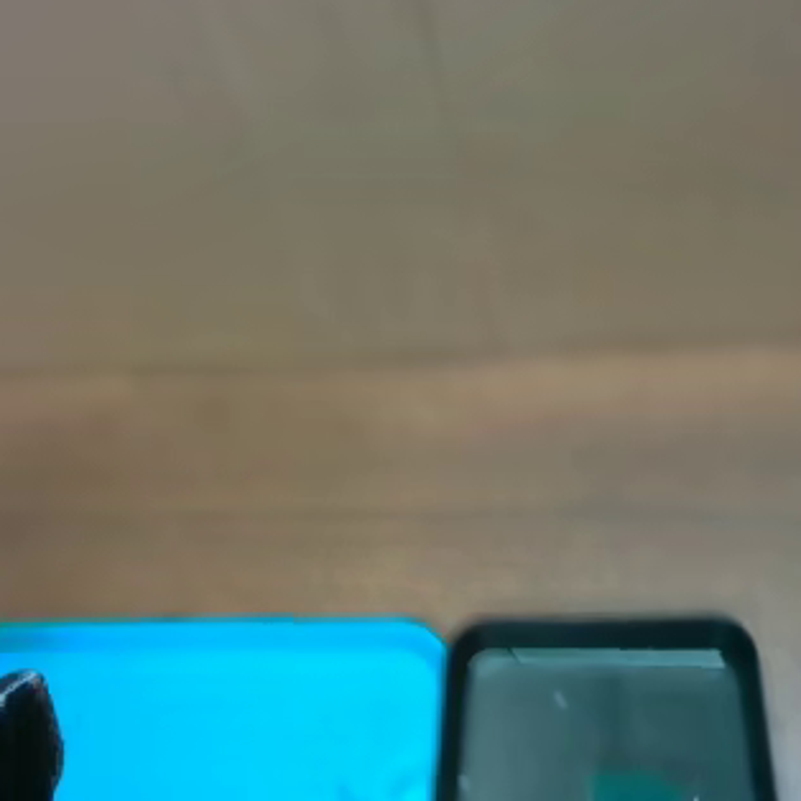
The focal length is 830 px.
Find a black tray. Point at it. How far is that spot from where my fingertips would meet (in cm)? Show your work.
Where the fingertips would meet: at (447, 718), depth ≈ 9.5 cm
Black tray: at (457, 764), depth ≈ 51.1 cm
Forward = object depth - fingertip depth = 51.1 - 9.5 = 41.6 cm
Right of the fingertips ≈ 0.5 cm
Down from the fingertips ≈ 18.2 cm
Distance = sqrt(forward^2 + right^2 + down^2) = sqrt(41.6^2 + 0.5^2 + 18.2^2) = 45.4 cm
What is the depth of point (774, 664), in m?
0.51
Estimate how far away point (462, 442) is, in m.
0.68
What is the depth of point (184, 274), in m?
0.72
